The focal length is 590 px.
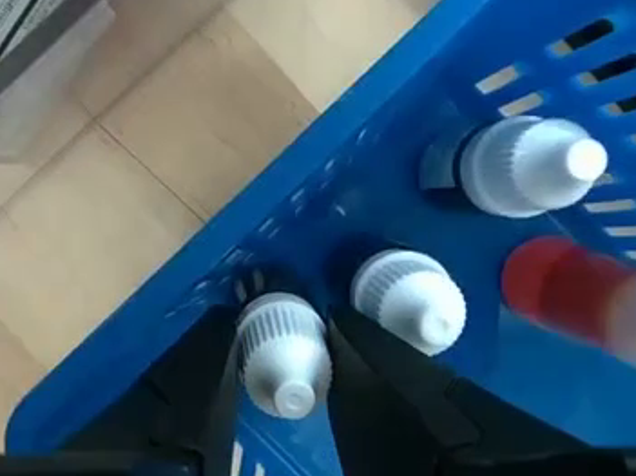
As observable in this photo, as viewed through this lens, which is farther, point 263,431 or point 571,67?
point 263,431

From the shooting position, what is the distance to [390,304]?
0.107m

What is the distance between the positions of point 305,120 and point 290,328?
57 millimetres

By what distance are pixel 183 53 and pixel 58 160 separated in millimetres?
36

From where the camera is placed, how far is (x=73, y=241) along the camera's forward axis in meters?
0.127

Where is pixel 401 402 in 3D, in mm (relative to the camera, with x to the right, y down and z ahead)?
(9, 19, 71)

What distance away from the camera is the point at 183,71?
0.128 meters

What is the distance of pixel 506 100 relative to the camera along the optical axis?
0.125m

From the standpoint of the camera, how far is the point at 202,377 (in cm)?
7.5

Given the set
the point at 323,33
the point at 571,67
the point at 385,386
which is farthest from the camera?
the point at 323,33

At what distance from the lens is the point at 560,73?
0.377 ft

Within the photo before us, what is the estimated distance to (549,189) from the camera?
4.14 inches

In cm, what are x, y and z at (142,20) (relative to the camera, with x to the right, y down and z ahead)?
(-3.8, -4.7, 12.5)

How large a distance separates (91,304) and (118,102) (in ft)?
0.151

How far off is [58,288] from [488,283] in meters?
0.097

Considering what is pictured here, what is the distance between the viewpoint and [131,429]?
0.061 meters

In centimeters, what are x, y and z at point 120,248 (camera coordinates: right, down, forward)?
(-4.5, 0.2, 12.9)

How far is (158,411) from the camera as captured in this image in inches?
2.57

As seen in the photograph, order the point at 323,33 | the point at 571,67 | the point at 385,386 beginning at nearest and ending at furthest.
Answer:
the point at 385,386
the point at 571,67
the point at 323,33

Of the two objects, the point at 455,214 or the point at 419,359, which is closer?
the point at 419,359

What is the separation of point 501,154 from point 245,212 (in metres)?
0.050

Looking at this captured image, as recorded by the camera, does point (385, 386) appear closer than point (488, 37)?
Yes

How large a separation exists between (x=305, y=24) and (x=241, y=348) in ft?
0.247
